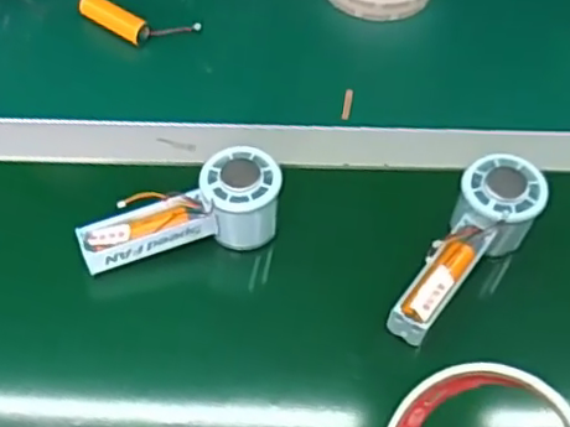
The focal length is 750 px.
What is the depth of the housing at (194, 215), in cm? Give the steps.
Edge pixels: (76, 228), (279, 196)
Real span ≈ 15.3 cm
Span in the image = √((279 - 76)² + (228 - 196)²) = 206 px
Depth = focal length × real span / span in the image = 750 × 15.3 / 206 = 55.7 cm
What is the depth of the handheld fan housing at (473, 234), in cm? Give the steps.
Edge pixels: (525, 159), (399, 339)
Real span ≈ 15.7 cm
Span in the image = √((525 - 399)² + (339 - 159)²) = 220 px
Depth = focal length × real span / span in the image = 750 × 15.7 / 220 = 53.5 cm
